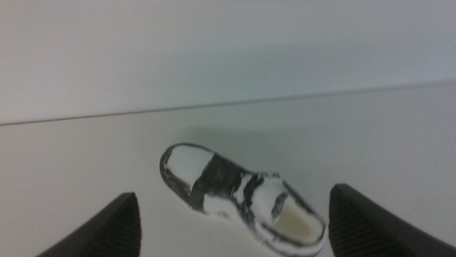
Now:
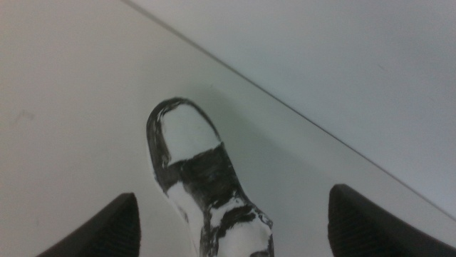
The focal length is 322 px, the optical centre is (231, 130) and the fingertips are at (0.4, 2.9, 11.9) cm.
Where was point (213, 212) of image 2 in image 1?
[235, 195]
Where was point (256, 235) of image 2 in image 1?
[271, 188]
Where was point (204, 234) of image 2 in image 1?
[240, 212]
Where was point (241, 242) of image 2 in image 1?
[264, 199]
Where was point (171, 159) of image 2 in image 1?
[190, 186]
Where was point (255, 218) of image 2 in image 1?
[264, 178]
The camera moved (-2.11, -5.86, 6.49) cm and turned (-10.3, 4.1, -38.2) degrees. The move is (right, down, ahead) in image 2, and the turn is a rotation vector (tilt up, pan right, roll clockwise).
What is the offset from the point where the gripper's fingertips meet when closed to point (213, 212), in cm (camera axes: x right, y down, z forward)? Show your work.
Same point in image 1: (235, 195)
Lens distortion: small
With the camera's turn undone = (235, 195) rotated by (10.3, -4.1, 38.2) degrees = (192, 122)
Parallax in y = 122 − 212 = -90 px
Pixels from centre = 122 − 130 = -8 px
Depth = (focal length × move down − pixels from centre × move ahead) ÷ parallax = (322 × (-5.86) − (-8) × 6.49) ÷ (-90) = (-1886.92 − (-51.92)) ÷ (-90) = -1835 ÷ (-90) = 20.4 cm
Right of the camera = (x − centre x) × depth ÷ focal length = (213 − 231) × 20.4 ÷ 322 = -1.1 cm
Down from the camera = (y − centre y) × depth ÷ focal length = (212 − 130) × 20.4 ÷ 322 = 5.2 cm
From the fingertips = (right, down, depth) − fingertips = (-1.1, 5.2, 20.4) − (0.4, 2.9, 11.9) = (-1.5, 2.3, 8.5) cm
Would closing now pinch that exact spot? no
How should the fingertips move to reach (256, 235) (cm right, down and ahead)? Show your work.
Same point in image 1: (271, 188)
Lens distortion: small
With the camera's turn undone = (271, 188) rotated by (10.3, -4.1, 38.2) degrees = (224, 138)
Parallax in y = 138 − 235 = -97 px
Pixels from centre = 138 − 130 = 8 px
Depth = (focal length × move down − pixels from centre × move ahead) ÷ parallax = (322 × (-5.86) − 8 × 6.49) ÷ (-97) = (-1886.92 − 51.92) ÷ (-97) = -1938.84 ÷ (-97) = 20.0 cm
Right of the camera = (x − centre x) × depth ÷ focal length = (256 − 231) × 20.0 ÷ 322 = 1.6 cm
Down from the camera = (y − centre y) × depth ÷ focal length = (235 − 130) × 20.0 ÷ 322 = 6.5 cm
From the fingertips = (right, down, depth) − fingertips = (1.6, 6.5, 20.0) − (0.4, 2.9, 11.9) = (1.2, 3.6, 8.1) cm
Would closing now pinch that exact spot? no
